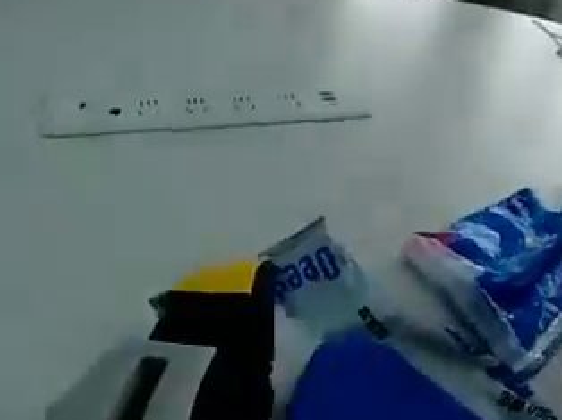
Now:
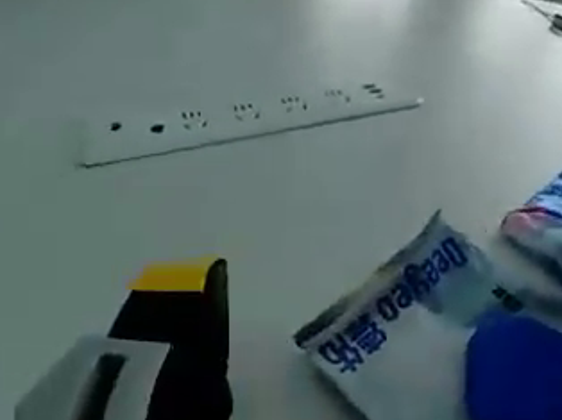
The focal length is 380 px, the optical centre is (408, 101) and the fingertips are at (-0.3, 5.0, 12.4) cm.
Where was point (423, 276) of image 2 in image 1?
[282, 278]
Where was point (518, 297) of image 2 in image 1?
[384, 324]
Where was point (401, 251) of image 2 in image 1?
[268, 250]
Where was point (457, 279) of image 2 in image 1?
[324, 290]
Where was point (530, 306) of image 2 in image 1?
[397, 336]
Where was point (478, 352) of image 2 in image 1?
[315, 372]
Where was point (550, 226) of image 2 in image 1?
[447, 256]
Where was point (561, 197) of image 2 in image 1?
[488, 227]
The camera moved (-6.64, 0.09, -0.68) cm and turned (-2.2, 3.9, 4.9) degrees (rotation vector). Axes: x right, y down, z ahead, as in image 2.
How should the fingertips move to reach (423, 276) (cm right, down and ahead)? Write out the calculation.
Match in image 1: (282, 278)
Lens distortion: too large to triangulate
Estimated depth ≈ 15.8 cm
Right of the camera ≈ 0.6 cm
Down from the camera ≈ 7.9 cm
Offset = (right, down, depth) - fingertips = (0.6, 7.9, 15.8) - (-0.3, 5.0, 12.4) = (0.9, 2.9, 3.4) cm
Between the fingers? no
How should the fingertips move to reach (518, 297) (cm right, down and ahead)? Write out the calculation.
Match in image 1: (384, 324)
Lens distortion: too large to triangulate
Estimated depth ≈ 16.5 cm
Right of the camera ≈ 5.4 cm
Down from the camera ≈ 9.8 cm
Offset = (right, down, depth) - fingertips = (5.4, 9.8, 16.5) - (-0.3, 5.0, 12.4) = (5.7, 4.8, 4.1) cm
Between the fingers? no
